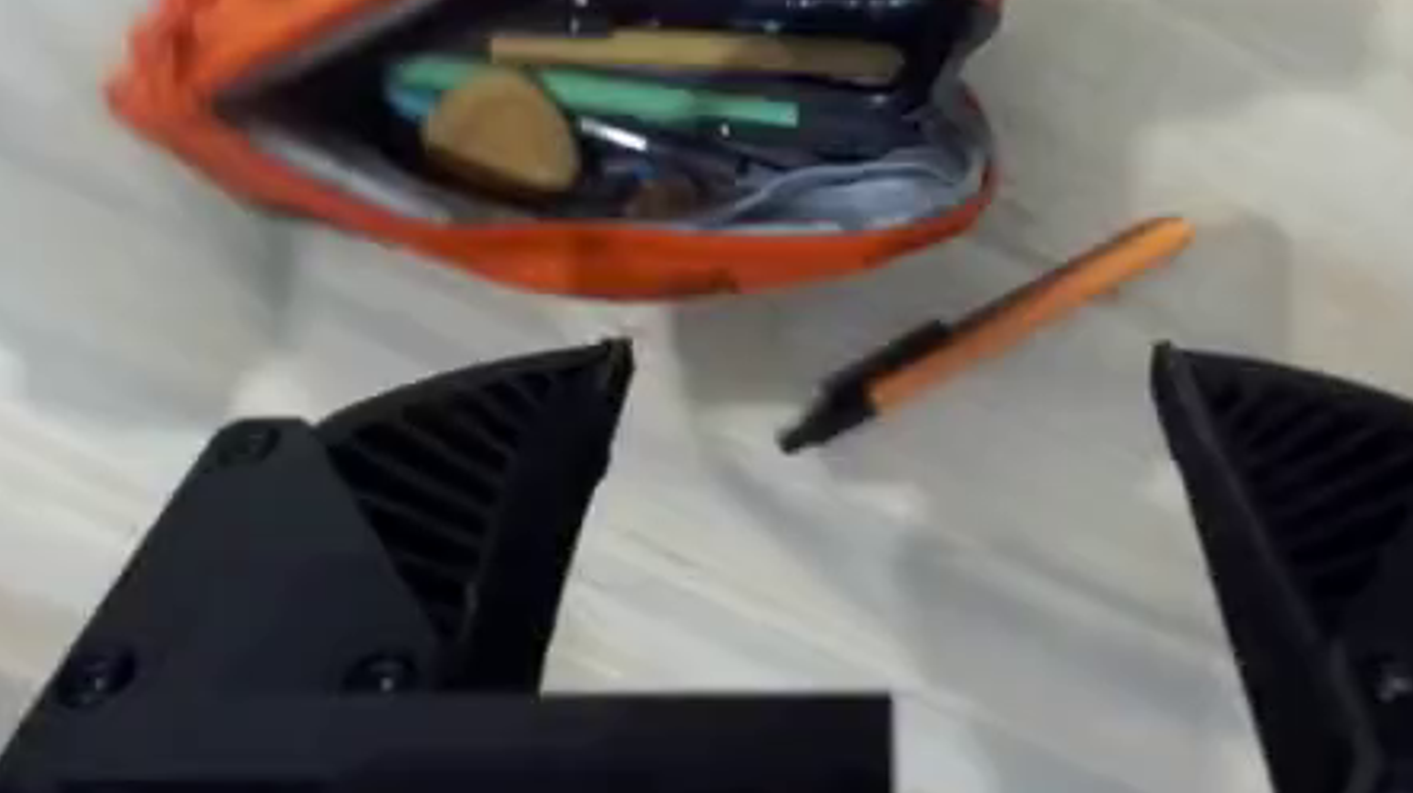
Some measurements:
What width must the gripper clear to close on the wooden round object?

Something like 4cm.

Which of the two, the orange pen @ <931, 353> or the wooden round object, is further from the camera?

That would be the orange pen.

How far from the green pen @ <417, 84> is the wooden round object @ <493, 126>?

Around 2cm.

